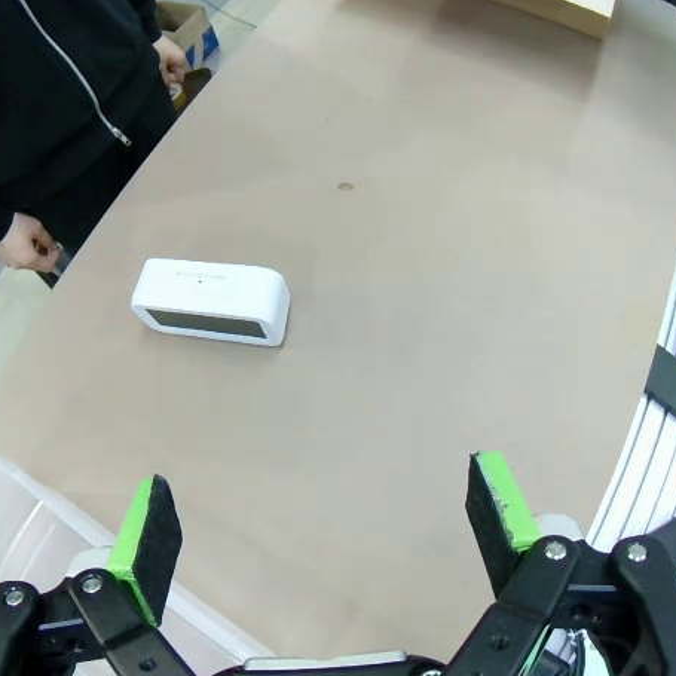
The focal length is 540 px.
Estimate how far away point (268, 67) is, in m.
0.637
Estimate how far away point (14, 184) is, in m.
0.638
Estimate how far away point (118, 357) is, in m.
0.525
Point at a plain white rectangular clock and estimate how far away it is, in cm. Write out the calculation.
Pixel: (211, 300)
Opposite edges: (134, 290), (287, 309)
Apparent span = sqrt((287 - 134)^2 + (309 - 290)^2) = 154 px
Real span ≈ 13.9 cm
Distance = focal length * real span / apparent span = 540 * 13.9 / 154 = 48.7 cm
